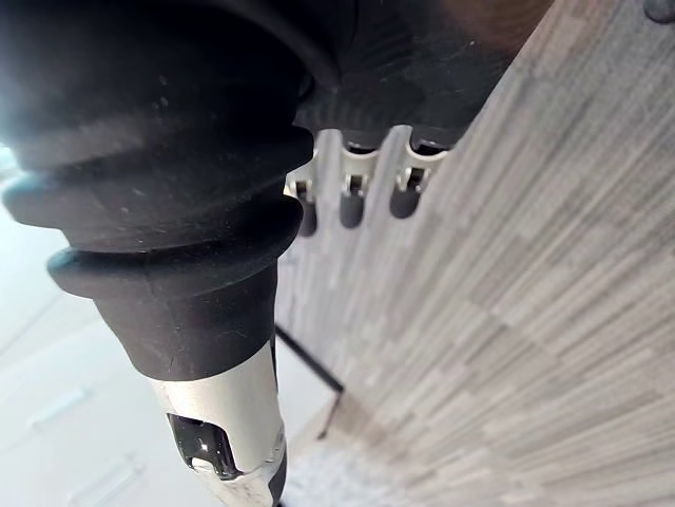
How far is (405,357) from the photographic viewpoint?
1.16 metres

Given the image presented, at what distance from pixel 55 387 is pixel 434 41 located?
1.67m

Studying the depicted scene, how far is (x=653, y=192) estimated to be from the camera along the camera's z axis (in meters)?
0.47

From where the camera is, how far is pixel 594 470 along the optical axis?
80.0cm

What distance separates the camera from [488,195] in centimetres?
65.7

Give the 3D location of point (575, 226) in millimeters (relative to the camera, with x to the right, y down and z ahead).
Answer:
(436, -76, 570)

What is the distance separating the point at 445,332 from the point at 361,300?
341 millimetres

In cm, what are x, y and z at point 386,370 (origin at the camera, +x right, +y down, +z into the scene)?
(23.1, 41.0, 130.5)

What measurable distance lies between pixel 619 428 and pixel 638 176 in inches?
22.07

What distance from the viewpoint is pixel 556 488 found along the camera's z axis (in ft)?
3.02

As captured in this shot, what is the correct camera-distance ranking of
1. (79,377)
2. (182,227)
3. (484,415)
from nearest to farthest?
(182,227) < (484,415) < (79,377)

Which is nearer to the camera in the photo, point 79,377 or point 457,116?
point 457,116

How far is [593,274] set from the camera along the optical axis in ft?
1.93

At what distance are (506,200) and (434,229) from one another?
0.19m

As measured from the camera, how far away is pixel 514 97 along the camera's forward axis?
1.773 feet

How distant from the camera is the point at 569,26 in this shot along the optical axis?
1.467ft

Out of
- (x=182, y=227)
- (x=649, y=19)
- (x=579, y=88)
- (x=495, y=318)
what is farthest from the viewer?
(x=495, y=318)

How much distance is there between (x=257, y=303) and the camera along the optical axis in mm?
72

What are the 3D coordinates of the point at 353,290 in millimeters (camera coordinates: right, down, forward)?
(90, 82, 1196)

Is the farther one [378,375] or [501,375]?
[378,375]

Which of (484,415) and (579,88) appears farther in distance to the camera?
(484,415)

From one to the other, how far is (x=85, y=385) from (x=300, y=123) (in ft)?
5.31

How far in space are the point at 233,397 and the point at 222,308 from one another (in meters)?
0.03
